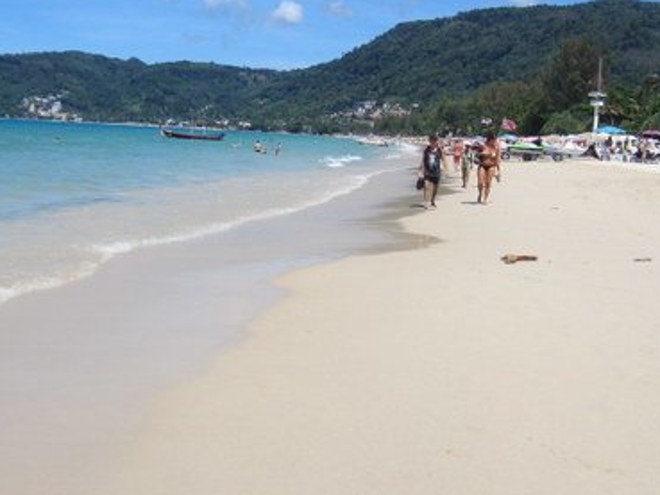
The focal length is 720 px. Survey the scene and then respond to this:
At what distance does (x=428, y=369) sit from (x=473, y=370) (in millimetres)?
293

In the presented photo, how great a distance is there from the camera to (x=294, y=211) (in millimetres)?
16358

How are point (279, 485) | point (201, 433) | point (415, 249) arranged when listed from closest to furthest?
point (279, 485) < point (201, 433) < point (415, 249)

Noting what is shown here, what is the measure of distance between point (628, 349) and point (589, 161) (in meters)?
45.4

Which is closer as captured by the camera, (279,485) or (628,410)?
(279,485)

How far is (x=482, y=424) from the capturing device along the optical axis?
3942 millimetres

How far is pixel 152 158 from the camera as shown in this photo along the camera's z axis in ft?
147

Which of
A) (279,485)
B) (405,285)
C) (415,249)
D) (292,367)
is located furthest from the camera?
(415,249)

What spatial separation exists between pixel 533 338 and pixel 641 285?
2.53 m

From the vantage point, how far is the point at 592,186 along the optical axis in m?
24.6

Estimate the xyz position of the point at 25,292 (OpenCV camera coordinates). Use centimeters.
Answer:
(-302, 44, 722)

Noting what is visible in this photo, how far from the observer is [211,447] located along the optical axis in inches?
145

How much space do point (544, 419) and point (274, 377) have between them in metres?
1.71

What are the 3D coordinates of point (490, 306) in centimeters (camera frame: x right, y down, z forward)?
(145, 53, 656)

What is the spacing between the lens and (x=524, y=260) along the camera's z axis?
29.6ft

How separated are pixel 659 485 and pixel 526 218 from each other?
443 inches

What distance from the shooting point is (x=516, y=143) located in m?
52.3

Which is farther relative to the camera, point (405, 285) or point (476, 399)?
point (405, 285)

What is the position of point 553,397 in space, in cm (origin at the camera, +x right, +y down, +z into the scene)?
(132, 89, 433)

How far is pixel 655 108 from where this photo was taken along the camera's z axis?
71299 millimetres

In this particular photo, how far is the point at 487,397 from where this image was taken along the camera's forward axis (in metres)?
4.34

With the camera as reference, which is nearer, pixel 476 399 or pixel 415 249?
pixel 476 399

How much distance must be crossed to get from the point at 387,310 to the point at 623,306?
6.95 feet
